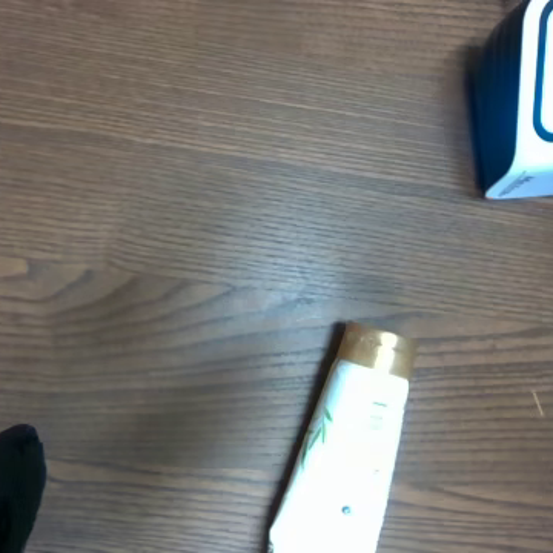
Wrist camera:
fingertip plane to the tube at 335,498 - 5.5 inches
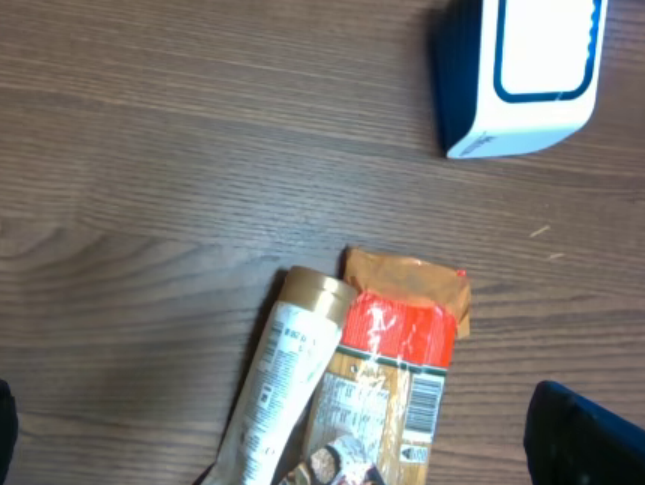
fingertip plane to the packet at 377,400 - 6.6 inches
